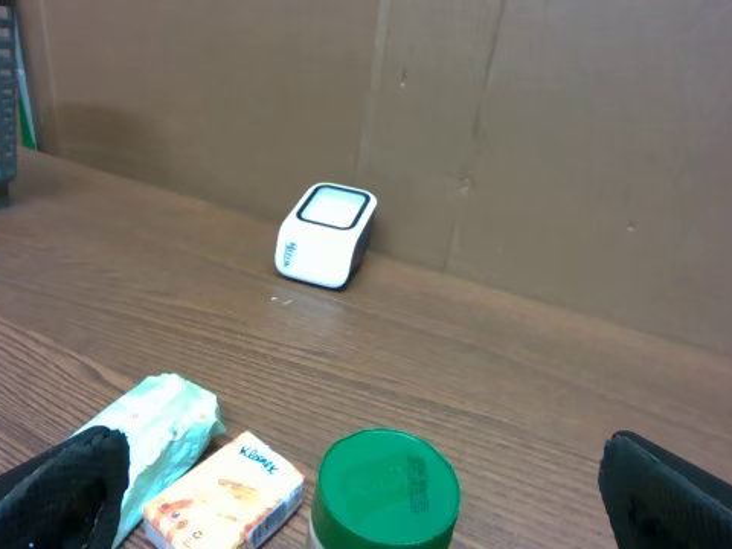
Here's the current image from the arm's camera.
Query: which of the surface at [125, 316] and the surface at [500, 67] does the camera see from farther away
[A] the surface at [125, 316] [B] the surface at [500, 67]
Result: B
Query: What's the camera's distance to the surface at [571, 144]?
[A] 54.2 cm [B] 94.5 cm [C] 31.1 cm [D] 164.7 cm
Result: A
Query: If I'm looking through this camera, how far away is the surface at [715, 499]?
[A] 9.7 cm [B] 6.6 cm
Result: B
Query: What's the depth of the surface at [292, 471] in this frame?
[A] 49.7 cm [B] 29.5 cm
Result: B
Query: Find the distance between the surface at [328, 240] and the camera.
[A] 54.4 cm [B] 29.1 cm
Result: A
Query: Give me the direct distance from the surface at [125, 316] to the surface at [292, 471].
[A] 13.1 cm [B] 18.3 cm [C] 25.7 cm
Result: C
Query: dist the surface at [429, 353] to the surface at [571, 144]?
[A] 3.7 cm [B] 28.3 cm [C] 14.4 cm [D] 7.3 cm
Result: B
Query: Is the surface at [429, 353] less than 100 cm out from the lens?
[A] No [B] Yes
Result: B
